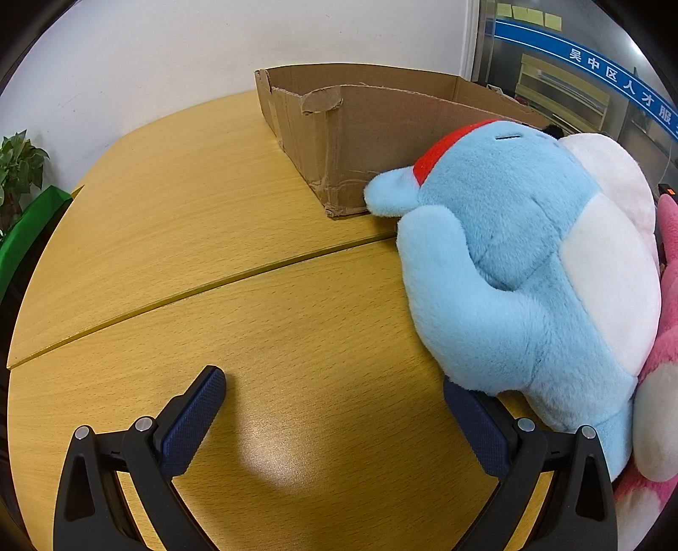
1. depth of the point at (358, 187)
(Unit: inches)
approximately 6.5 inches
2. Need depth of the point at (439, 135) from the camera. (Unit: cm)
approximately 13.5 centimetres
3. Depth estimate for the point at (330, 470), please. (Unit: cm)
approximately 9.5 centimetres
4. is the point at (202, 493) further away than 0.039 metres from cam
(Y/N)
Y
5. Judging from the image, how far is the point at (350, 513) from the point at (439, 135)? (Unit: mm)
approximately 212 millimetres
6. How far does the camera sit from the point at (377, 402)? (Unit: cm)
approximately 11.4 centimetres
